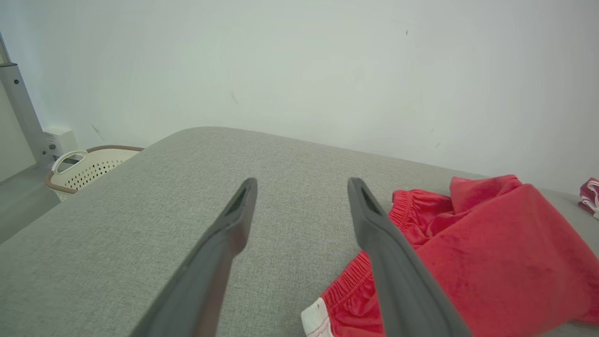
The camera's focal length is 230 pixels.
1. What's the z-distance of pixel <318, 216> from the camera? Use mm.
253
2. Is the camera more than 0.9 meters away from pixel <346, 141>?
No
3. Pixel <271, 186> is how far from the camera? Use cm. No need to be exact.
29
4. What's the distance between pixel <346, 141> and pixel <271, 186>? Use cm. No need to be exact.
37
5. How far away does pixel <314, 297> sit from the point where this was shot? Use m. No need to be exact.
0.18
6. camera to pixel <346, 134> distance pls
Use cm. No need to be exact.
61
